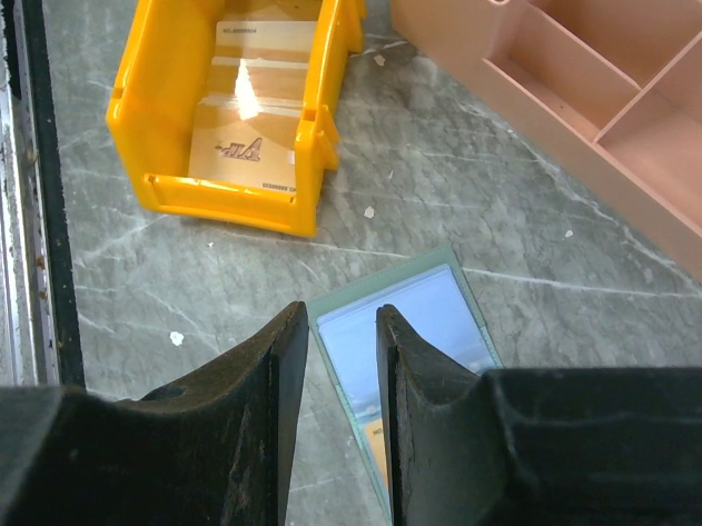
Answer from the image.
For this photo, is the spot at (592, 281) or the spot at (300, 346) closer to the camera?
Answer:
the spot at (300, 346)
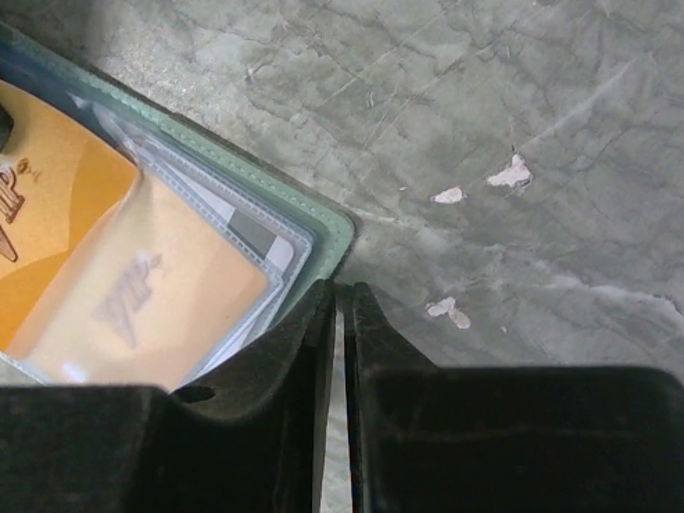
For this photo, is the spot at (297, 319) or the spot at (46, 176) closer to the camera?
Answer:
the spot at (297, 319)
